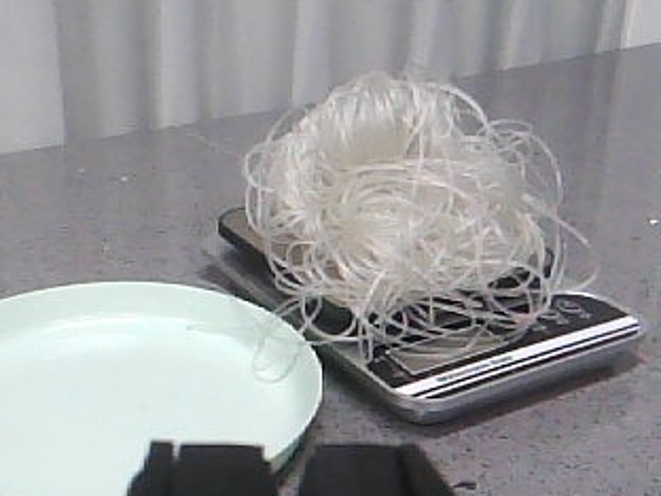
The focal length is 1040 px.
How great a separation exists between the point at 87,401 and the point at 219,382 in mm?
58

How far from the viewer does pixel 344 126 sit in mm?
499

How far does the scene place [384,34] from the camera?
0.992m

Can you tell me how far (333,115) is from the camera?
505mm

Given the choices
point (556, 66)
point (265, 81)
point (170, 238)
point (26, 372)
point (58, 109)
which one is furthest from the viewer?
point (556, 66)

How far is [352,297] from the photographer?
1.542 feet

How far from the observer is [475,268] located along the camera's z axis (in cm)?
48.3

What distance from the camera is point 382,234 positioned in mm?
468

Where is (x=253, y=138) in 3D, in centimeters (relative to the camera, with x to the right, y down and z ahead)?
(-6.2, -8.7, 82.9)

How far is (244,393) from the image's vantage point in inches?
17.86

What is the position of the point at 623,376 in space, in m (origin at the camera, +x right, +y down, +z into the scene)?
(0.138, 0.060, 0.495)

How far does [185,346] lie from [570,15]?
78.7 cm

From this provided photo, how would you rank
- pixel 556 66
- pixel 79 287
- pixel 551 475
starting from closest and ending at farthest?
1. pixel 551 475
2. pixel 79 287
3. pixel 556 66

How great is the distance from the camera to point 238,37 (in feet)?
2.937

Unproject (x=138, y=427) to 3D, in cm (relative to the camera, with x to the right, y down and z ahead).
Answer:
(-8.0, 7.4, 42.7)

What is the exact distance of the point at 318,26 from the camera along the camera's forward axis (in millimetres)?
919

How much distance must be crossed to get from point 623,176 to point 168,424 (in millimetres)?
458

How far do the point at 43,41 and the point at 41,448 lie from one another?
0.436 meters

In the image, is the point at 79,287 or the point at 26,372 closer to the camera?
the point at 26,372

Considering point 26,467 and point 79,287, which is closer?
point 26,467

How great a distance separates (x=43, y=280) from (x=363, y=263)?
0.198 meters

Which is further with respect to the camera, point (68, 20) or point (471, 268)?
point (68, 20)

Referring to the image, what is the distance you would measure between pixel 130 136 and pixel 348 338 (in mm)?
424
